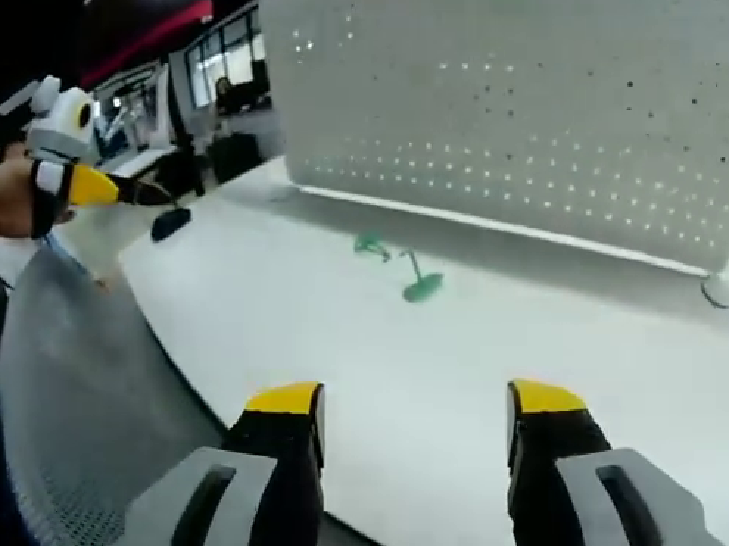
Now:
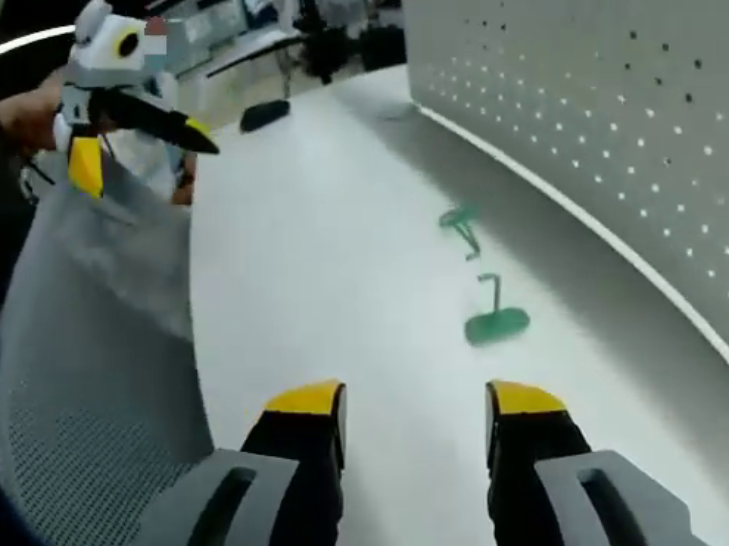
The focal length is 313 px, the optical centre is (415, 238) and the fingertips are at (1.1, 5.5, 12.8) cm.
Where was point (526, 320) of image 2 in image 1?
[445, 278]
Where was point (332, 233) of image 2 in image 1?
[275, 281]
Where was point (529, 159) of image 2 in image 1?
[410, 196]
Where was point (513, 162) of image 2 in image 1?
[395, 203]
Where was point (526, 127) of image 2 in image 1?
[405, 174]
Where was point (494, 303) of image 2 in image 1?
[416, 274]
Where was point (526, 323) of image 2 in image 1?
[446, 280]
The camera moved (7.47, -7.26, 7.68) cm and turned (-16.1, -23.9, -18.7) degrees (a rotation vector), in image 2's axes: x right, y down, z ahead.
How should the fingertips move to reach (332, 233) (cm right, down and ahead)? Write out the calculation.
In image 1: (275, 281)
Lens distortion: too large to triangulate
Estimated depth ≈ 28.2 cm
Right of the camera ≈ -7.7 cm
Down from the camera ≈ -0.5 cm
Offset = (right, down, depth) − fingertips = (-7.7, -0.5, 28.2) − (1.1, 5.5, 12.8) = (-8.8, -6.0, 15.4) cm
Between the fingers? no
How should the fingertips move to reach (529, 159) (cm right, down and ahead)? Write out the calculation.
In image 1: (410, 196)
Lens distortion: too large to triangulate
Estimated depth ≈ 30.0 cm
Right of the camera ≈ 11.8 cm
Down from the camera ≈ -8.2 cm
Offset = (right, down, depth) − fingertips = (11.8, -8.2, 30.0) − (1.1, 5.5, 12.8) = (10.7, -13.7, 17.2) cm
Between the fingers? no
